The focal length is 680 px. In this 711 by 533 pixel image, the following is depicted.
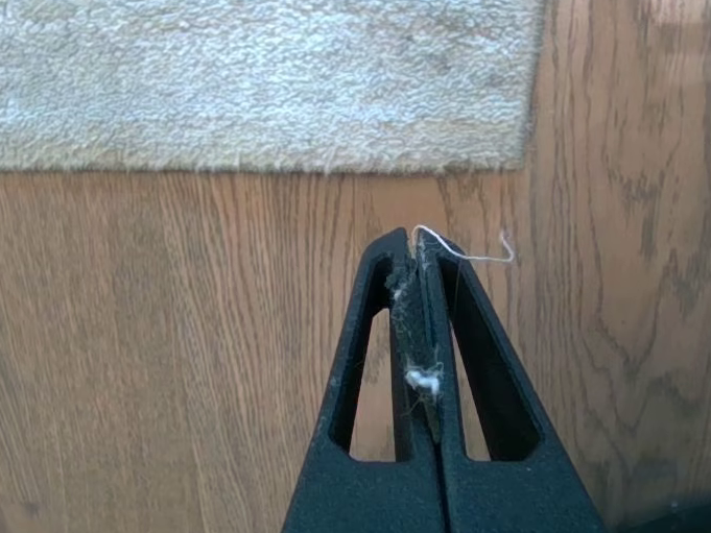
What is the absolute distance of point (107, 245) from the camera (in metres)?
0.464

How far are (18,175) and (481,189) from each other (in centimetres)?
30.4

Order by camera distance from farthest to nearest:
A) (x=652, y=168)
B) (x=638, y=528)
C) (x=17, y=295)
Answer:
(x=638, y=528), (x=17, y=295), (x=652, y=168)

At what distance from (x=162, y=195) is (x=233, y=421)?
0.182 m

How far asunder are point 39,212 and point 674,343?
17.67 inches

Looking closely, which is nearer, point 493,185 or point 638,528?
point 493,185

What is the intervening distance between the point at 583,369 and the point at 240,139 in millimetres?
289

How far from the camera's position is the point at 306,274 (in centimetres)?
46.7

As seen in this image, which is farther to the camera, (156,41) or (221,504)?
(221,504)

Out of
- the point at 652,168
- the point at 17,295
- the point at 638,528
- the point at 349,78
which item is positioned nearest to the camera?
the point at 349,78

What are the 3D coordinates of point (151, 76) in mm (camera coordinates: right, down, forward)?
(-122, -114, 408)

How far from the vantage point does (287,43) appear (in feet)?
1.294

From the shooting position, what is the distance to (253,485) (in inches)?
21.19

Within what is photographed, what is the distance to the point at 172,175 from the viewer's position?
1.451 feet

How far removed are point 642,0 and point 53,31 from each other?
34.4cm

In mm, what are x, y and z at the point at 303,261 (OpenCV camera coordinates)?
(-36, -4, 463)

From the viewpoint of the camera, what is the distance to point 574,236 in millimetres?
450

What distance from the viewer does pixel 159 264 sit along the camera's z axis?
467 millimetres

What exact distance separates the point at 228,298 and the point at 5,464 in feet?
0.812

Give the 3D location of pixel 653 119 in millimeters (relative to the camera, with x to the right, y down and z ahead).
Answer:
(183, -91, 418)

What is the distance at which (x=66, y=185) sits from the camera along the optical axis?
0.447 meters

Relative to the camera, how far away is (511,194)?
44.1 centimetres

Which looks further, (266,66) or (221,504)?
(221,504)
